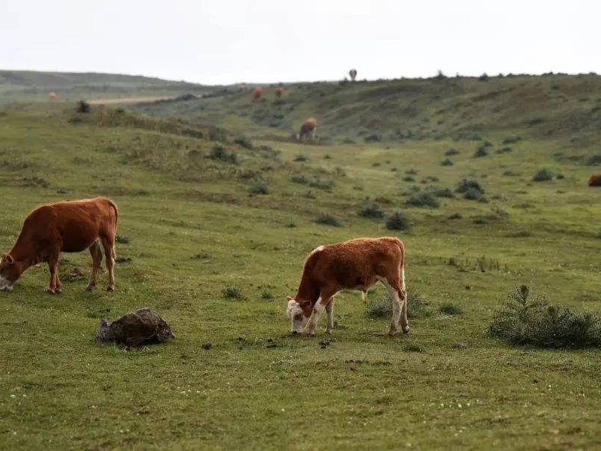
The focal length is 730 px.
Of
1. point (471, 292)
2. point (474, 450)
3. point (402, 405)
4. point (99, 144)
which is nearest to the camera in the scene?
point (474, 450)

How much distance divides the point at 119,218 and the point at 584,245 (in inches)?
712

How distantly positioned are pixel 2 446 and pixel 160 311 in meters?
7.62

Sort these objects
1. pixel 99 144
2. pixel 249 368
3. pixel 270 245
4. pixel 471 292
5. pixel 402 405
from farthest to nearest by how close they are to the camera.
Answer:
pixel 99 144
pixel 270 245
pixel 471 292
pixel 249 368
pixel 402 405

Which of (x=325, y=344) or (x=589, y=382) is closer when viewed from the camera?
(x=589, y=382)

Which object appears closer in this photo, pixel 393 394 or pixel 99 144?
pixel 393 394

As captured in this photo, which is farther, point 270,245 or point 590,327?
point 270,245

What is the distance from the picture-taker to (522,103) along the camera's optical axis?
74632 millimetres

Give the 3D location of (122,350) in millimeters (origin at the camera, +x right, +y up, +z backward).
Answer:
(-3259, -2296, -13558)

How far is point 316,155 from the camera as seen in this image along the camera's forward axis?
5768cm

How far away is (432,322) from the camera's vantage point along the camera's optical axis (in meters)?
16.7

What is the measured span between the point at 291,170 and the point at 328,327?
29.0 m

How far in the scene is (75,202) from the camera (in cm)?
1841

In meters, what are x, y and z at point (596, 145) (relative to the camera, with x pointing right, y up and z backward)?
(22.93, 6.19, -56.02)

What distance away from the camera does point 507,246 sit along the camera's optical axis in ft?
95.3

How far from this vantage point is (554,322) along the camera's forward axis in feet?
46.9

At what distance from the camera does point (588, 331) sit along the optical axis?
46.1ft

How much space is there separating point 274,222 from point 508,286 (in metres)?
11.5

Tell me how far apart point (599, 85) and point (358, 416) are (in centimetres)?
7412

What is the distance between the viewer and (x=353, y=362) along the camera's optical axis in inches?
502

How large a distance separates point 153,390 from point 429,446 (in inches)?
187

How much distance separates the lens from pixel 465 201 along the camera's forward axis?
3878 cm

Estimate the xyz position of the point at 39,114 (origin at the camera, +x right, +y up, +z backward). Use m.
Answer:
(-17.62, 7.47, -50.26)
